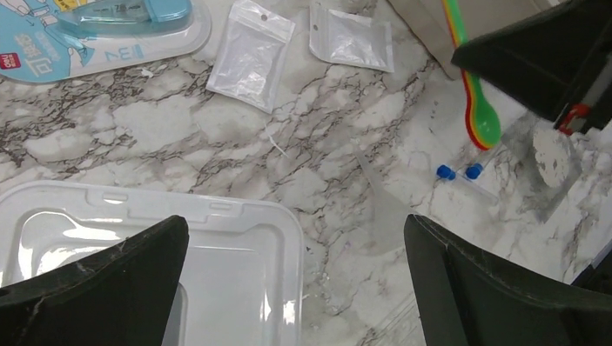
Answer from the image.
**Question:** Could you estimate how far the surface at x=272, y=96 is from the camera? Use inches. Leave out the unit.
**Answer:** 13.3

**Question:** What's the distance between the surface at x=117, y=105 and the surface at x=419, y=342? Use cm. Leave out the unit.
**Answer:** 33.1

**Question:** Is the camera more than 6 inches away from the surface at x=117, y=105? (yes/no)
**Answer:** yes

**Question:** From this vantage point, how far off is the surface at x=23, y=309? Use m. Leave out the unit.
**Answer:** 0.064

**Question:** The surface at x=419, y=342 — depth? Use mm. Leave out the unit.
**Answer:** 346

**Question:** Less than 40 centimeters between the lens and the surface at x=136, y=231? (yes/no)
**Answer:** yes

